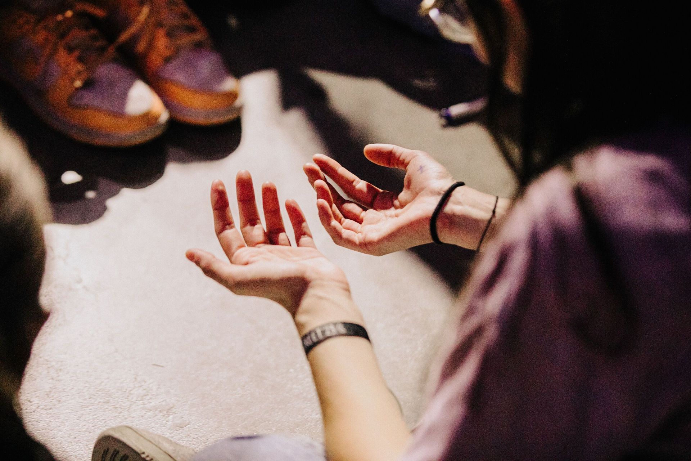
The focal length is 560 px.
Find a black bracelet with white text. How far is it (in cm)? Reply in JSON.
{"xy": [332, 333], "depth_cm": 51.5}
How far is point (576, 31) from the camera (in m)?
0.35
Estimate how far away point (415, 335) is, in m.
0.74
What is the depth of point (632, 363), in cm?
33.7
